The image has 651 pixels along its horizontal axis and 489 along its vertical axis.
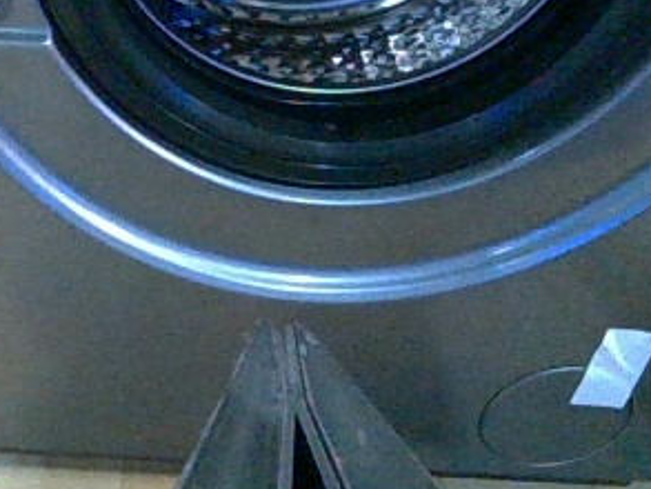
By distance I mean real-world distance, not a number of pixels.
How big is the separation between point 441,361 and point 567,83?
0.213 meters

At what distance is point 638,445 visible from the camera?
0.720 m

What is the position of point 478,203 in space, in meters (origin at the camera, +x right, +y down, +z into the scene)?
(0.092, -0.026, 0.568)

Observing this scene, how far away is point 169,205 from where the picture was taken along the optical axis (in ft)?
1.817

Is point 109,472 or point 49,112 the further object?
point 109,472

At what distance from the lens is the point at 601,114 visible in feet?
1.760

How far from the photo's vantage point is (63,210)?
539 mm

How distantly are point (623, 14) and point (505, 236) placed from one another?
0.150 metres

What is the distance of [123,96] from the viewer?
0.517 m

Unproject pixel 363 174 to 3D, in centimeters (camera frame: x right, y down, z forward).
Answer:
(2.3, -4.5, 56.9)

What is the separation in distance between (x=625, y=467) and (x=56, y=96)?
1.703 ft

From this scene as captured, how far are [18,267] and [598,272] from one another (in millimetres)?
375

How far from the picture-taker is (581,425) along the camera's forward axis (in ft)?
2.296

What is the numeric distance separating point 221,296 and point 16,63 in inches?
8.06

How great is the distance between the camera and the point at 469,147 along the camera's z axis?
1.858 feet

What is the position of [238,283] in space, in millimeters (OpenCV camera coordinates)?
(-57, 25, 582)

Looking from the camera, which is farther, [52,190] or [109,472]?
[109,472]

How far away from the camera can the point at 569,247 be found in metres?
0.586

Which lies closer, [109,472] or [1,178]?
[1,178]

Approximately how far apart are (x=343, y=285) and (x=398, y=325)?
0.182 feet

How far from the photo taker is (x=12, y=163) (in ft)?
1.692
